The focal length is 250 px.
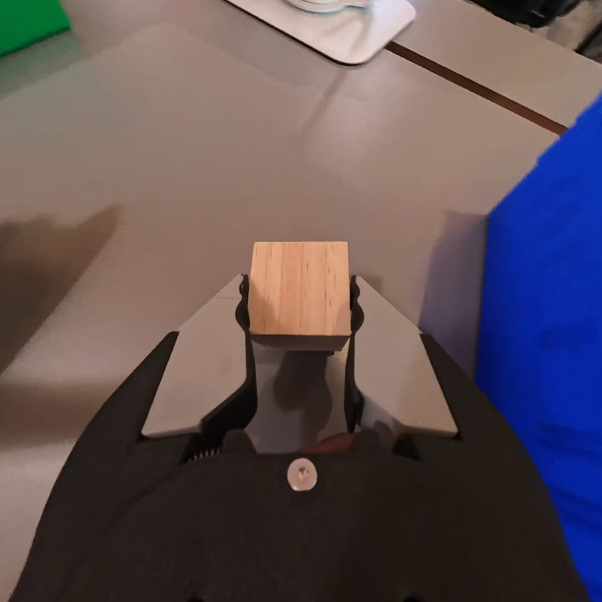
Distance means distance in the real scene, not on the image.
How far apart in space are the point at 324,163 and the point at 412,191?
0.082m

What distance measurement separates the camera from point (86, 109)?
22.1 centimetres

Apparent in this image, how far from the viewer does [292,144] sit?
230 millimetres

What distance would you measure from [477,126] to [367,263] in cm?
21.2

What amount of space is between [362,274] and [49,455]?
0.715 ft

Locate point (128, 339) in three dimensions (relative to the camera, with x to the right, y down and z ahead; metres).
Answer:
(-0.110, 0.025, 0.161)

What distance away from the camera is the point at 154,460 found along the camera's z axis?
0.055 m

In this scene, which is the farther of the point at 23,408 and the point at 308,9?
the point at 308,9

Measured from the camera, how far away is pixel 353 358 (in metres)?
0.082

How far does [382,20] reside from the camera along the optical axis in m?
0.306

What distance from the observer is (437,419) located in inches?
2.52

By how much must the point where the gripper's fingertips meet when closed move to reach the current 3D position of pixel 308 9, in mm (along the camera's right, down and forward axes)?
(9, -323, 139)

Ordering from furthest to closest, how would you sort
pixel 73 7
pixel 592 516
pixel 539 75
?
1. pixel 539 75
2. pixel 73 7
3. pixel 592 516

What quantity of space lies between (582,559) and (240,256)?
214 mm

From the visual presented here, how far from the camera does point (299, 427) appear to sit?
6.03 inches

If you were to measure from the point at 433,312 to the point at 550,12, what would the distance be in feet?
5.980

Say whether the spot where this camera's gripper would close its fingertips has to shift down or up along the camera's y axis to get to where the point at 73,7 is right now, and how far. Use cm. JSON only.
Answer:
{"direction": "up", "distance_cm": 29.5}

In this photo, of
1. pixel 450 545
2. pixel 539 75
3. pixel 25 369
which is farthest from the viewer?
pixel 539 75

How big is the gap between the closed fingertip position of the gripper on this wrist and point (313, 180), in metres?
0.112

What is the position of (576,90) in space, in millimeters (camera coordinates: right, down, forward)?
(327, -250, 301)

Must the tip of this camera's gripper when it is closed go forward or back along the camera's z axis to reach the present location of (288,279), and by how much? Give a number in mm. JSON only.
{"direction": "back", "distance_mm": 33}

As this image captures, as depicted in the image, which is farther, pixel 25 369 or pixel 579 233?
pixel 25 369

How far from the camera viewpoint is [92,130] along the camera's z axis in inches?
8.42

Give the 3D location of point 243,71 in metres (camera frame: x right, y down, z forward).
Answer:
(-0.059, -0.235, 0.258)

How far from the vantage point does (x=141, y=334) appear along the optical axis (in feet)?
0.534

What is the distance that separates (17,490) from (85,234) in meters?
0.156

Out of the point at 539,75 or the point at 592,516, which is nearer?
the point at 592,516
